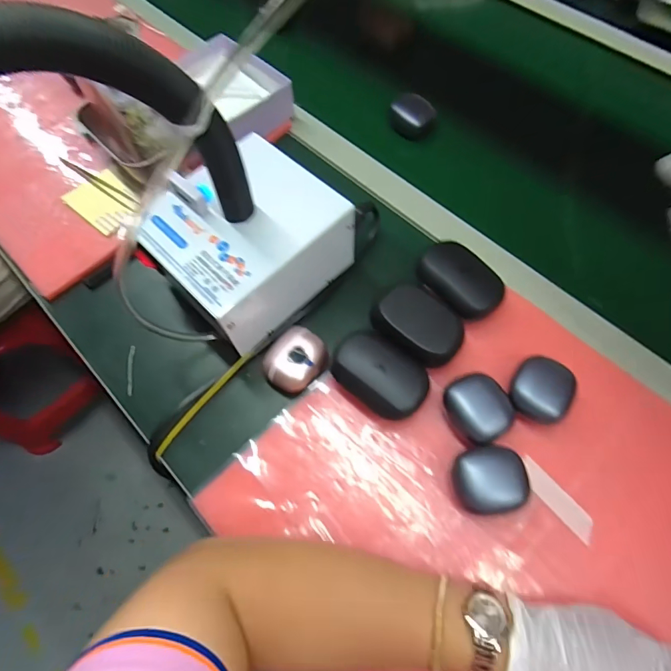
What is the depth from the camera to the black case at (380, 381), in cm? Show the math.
Opposite edges: (338, 346), (420, 405)
Real size parallel to the image plane ≈ 8.9 cm
Apparent size = √((420 − 338)² + (405 − 346)²) = 101 px
Focal length ≈ 410 px
Distance = focal length × real size / apparent size = 410 × 8.9 / 101 = 36.1 cm
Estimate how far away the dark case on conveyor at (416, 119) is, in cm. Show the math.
Opposite edges: (389, 116), (437, 116)
Real size parallel to the image plane ≈ 6.1 cm
Apparent size = 437 − 389 = 48 px
Distance = focal length × real size / apparent size = 410 × 6.1 / 48 = 52.1 cm
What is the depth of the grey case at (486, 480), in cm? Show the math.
Opposite edges: (451, 479), (528, 479)
Real size parallel to the image plane ≈ 6.2 cm
Apparent size = 528 − 451 = 77 px
Distance = focal length × real size / apparent size = 410 × 6.2 / 77 = 33.0 cm
